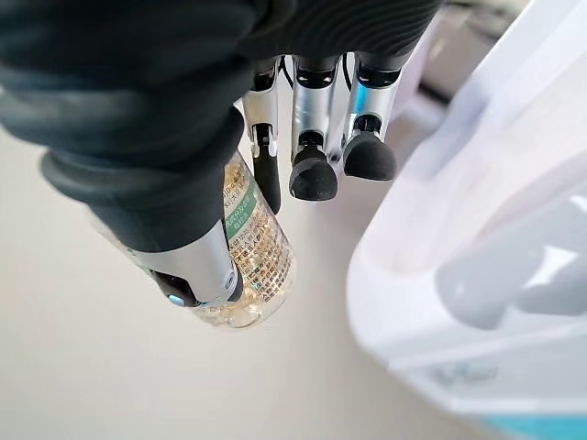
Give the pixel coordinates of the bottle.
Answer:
(258,252)

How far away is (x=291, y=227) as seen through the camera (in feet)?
2.168
